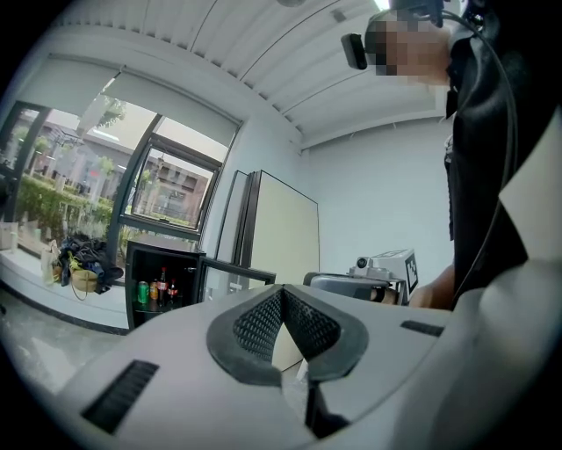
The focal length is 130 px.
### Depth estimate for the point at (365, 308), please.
0.2 ft

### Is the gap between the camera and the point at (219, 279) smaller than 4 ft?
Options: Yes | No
Yes

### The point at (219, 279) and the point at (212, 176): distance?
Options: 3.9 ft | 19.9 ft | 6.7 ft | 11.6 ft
3.9 ft

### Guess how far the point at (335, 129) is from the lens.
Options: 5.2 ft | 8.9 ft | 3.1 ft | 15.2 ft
5.2 ft

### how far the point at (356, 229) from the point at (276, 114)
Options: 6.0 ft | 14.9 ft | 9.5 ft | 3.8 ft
6.0 ft

